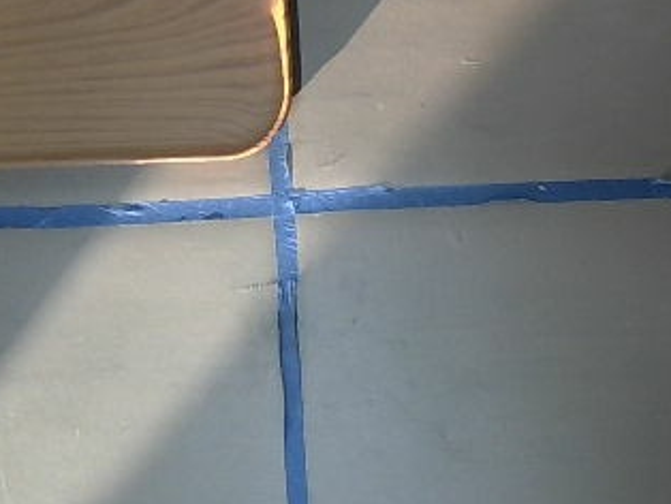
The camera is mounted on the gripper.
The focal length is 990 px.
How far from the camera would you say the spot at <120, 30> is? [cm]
46.5 cm
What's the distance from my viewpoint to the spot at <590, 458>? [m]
0.473 m
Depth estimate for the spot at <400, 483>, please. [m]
0.484 m
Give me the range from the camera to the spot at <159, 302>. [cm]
48.4 cm
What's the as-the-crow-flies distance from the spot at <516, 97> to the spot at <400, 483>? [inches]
7.7 in
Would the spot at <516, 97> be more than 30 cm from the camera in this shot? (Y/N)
Y
